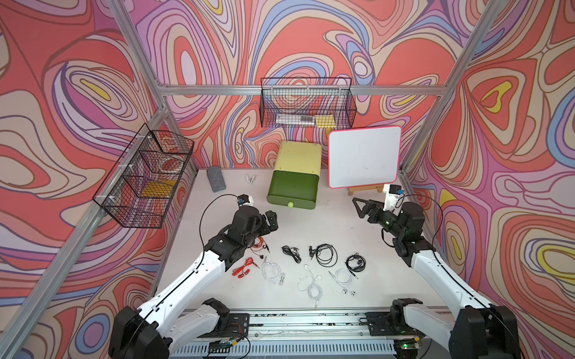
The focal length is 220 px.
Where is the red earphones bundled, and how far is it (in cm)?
(249, 261), 88.4 cm
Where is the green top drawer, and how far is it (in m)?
(294, 189), 0.940 m
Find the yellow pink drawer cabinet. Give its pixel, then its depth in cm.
(294, 156), 97.3 cm
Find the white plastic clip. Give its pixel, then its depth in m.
(248, 180), 1.142 m
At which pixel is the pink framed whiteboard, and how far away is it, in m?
(361, 156), 1.027 m
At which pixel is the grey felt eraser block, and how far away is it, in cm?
(214, 173), 116.6 cm
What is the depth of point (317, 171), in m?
0.912
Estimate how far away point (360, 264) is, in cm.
87.7
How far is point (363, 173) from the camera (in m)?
1.072
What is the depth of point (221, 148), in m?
1.159
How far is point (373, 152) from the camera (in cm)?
104.1
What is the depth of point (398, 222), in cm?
65.9
